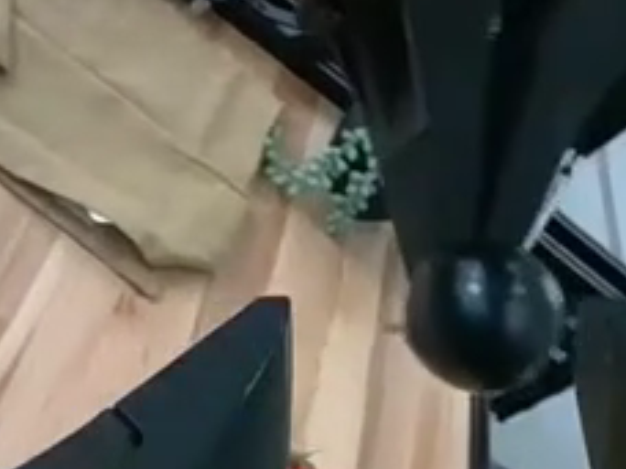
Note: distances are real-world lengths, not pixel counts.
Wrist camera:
**Question:** how far the spot at pixel 352,371 from the spot at pixel 80,47
Use a full sentence.
**Answer:** The spot at pixel 352,371 and the spot at pixel 80,47 sit about 28.2 centimetres from each other.

**Question:** Find the real distance, not the image one, between the spot at pixel 97,196 and the spot at pixel 421,327. Use a full sentence.
**Answer:** The spot at pixel 97,196 and the spot at pixel 421,327 sit about 41.5 centimetres from each other.

**Question:** Pick the nearer of the spot at pixel 80,47 and the spot at pixel 421,327. Use a full sentence.
**Answer:** Measured from the camera, the closer of the spot at pixel 80,47 and the spot at pixel 421,327 is the spot at pixel 421,327.

**Question:** If I drew a straight line from the spot at pixel 116,311 to the spot at pixel 127,91, how long would it be? Use a full sentence.
**Answer:** The vector from the spot at pixel 116,311 to the spot at pixel 127,91 has a length of 16.9 centimetres.

**Question:** distance from camera to the spot at pixel 97,196? Use a full sentence.
**Answer:** The estimated depth of the spot at pixel 97,196 from the camera is 52.7 centimetres.

**Question:** So how far away from us is the spot at pixel 462,250 in this picture? Use a full sentence.
**Answer:** In this image, the depth of the spot at pixel 462,250 is roughly 14.3 centimetres.

**Question:** How much more depth does the spot at pixel 352,371 have than the spot at pixel 116,311? Use a full sentence.
**Answer:** The depth gap between the spot at pixel 116,311 and the farther spot at pixel 352,371 is 10.0 centimetres.

